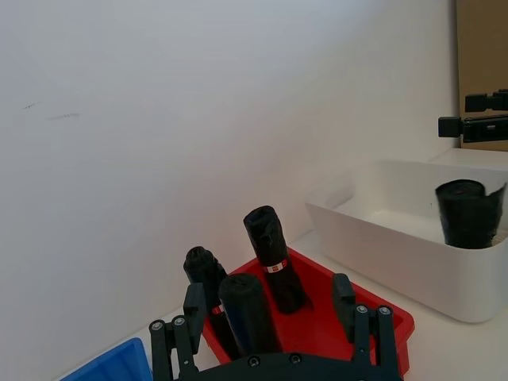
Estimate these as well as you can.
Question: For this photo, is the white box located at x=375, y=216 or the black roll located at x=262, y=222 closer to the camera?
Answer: the black roll

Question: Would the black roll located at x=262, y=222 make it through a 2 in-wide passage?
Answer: yes

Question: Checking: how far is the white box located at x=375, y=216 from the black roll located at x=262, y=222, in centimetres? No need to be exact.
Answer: 32 cm

